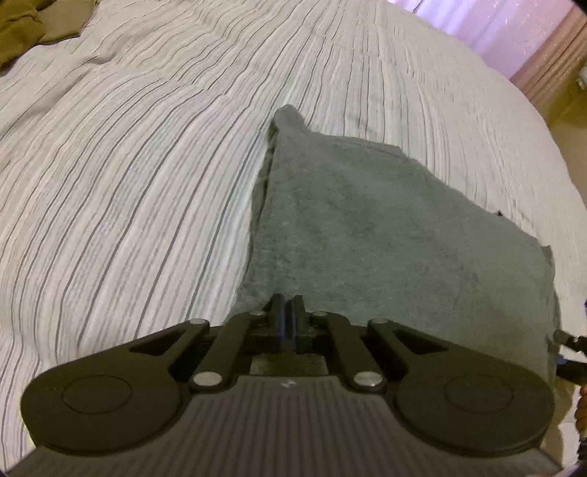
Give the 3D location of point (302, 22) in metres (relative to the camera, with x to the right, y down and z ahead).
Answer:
(0.019, -0.376, 0.375)

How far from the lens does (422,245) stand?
7.67 inches

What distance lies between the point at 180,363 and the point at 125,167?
0.158 m

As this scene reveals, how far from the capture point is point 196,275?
151 millimetres

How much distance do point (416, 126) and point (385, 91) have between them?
0.225 feet

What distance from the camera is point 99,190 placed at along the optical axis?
0.152m

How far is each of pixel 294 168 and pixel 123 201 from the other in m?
0.123

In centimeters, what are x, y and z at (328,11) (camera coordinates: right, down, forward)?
(8.3, -50.9, 45.9)

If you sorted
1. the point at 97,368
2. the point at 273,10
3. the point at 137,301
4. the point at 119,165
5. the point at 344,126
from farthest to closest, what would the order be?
1. the point at 273,10
2. the point at 344,126
3. the point at 119,165
4. the point at 137,301
5. the point at 97,368

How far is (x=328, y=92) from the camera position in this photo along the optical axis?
0.922 ft

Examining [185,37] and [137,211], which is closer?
[137,211]

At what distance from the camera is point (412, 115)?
32.1cm

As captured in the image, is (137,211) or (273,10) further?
(273,10)

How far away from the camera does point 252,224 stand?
0.581 feet

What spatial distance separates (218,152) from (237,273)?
0.096 metres

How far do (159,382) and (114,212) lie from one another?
5.41 inches

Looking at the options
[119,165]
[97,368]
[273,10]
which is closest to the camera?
[97,368]

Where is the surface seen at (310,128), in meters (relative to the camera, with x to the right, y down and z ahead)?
(0.017, -0.100, 0.241)

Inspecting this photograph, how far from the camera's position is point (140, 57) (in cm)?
22.4

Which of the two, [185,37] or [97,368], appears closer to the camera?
[97,368]

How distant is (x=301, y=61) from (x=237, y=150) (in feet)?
0.628

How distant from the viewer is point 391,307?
167 mm

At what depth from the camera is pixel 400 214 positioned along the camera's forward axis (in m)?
0.201
